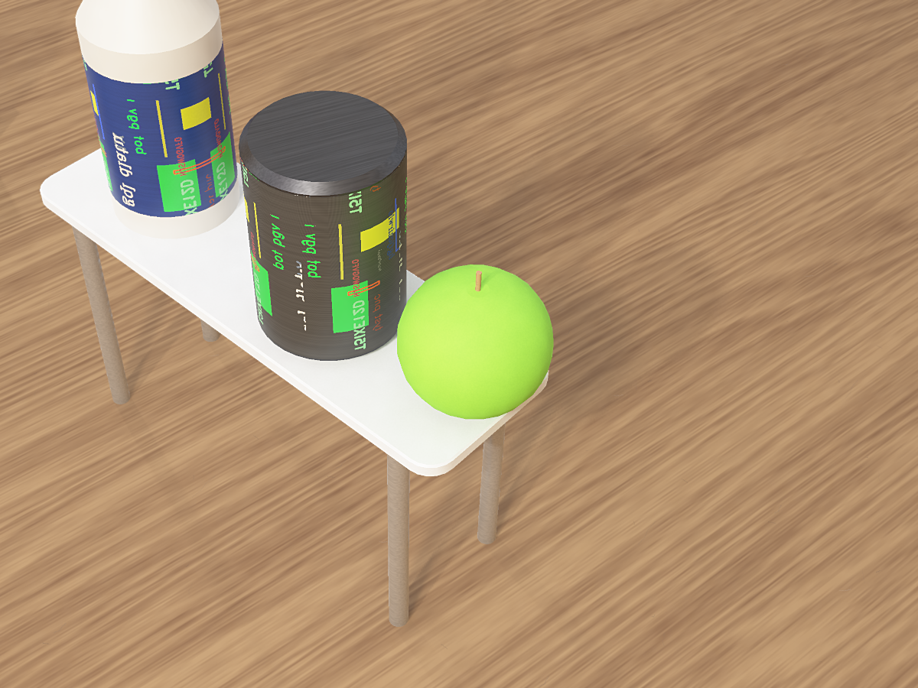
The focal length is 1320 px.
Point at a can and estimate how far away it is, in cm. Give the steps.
Pixel: (327, 222)
Edges: (322, 91), (322, 360)
Apparent span = 360 − 91 = 269 px
Physical span ≈ 12.6 cm
Distance from the camera = focal length × physical span ÷ apparent span = 1320 × 12.6 ÷ 269 = 61.8 cm
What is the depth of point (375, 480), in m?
0.788
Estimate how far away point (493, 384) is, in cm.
57.5
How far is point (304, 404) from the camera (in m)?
0.828
